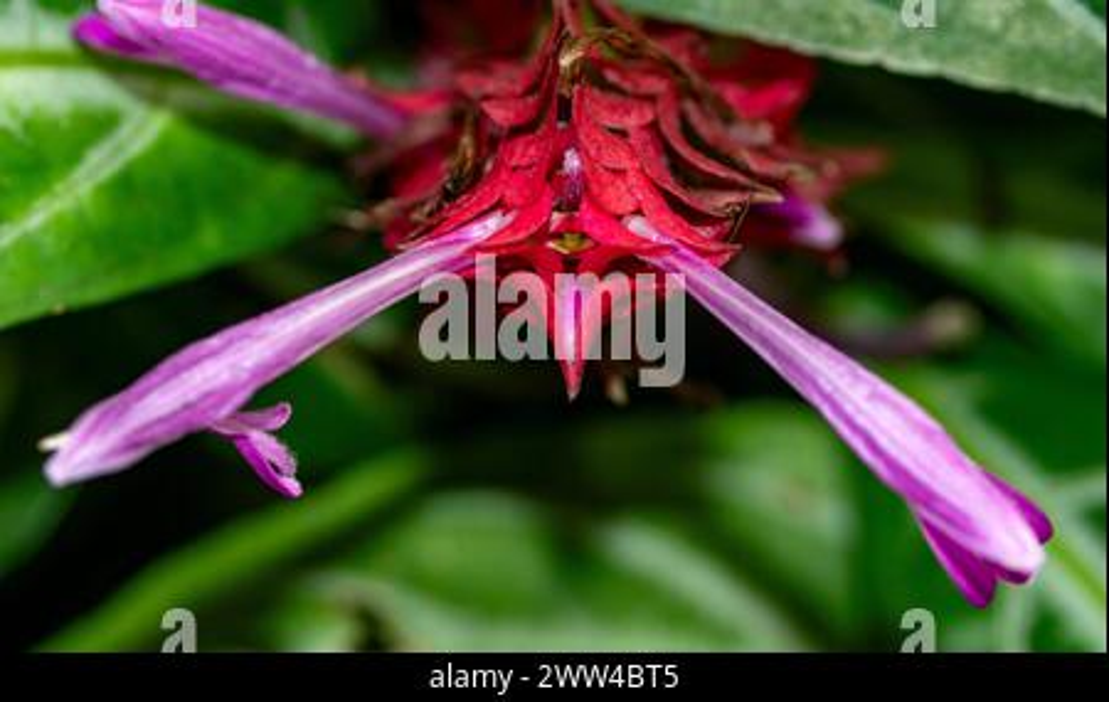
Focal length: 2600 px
Prompt: What is the length of the elongated flower tube located at (x=245, y=373) at its widest or tallest, whichever is longer?
Options: 45 mm | 66 mm
Response: 45 mm

Prompt: Say the depth of the elongated flower tube located at (x=245, y=373).
Options: 224 mm | 1066 mm | 2325 mm | 489 mm
Response: 224 mm

